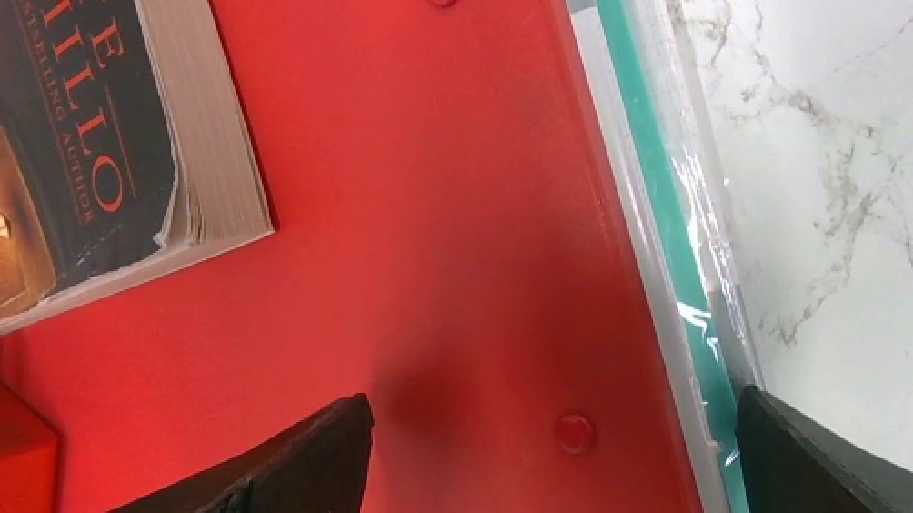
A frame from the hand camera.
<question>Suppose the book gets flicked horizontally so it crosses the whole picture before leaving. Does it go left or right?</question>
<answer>Right.</answer>
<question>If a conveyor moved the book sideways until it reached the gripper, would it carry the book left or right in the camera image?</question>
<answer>Right.</answer>
